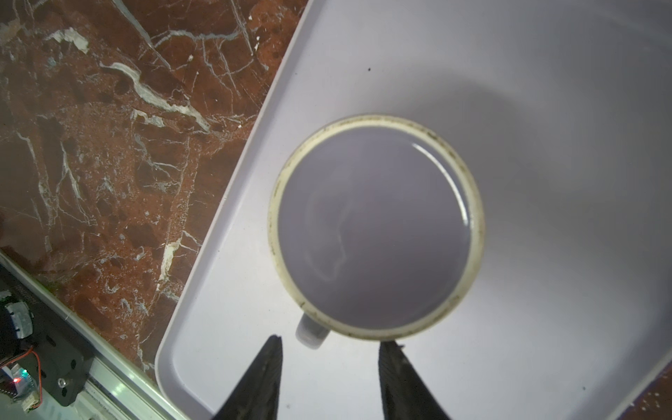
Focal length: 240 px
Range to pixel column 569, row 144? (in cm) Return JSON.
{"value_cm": 13.6}
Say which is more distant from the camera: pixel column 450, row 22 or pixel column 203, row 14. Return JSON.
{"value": "pixel column 203, row 14"}
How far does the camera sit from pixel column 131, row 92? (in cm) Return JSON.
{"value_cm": 20.8}
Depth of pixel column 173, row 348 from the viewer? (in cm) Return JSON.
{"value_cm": 21.3}
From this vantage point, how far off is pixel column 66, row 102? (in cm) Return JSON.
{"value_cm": 22.7}
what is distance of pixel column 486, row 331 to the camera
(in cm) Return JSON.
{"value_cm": 15.4}
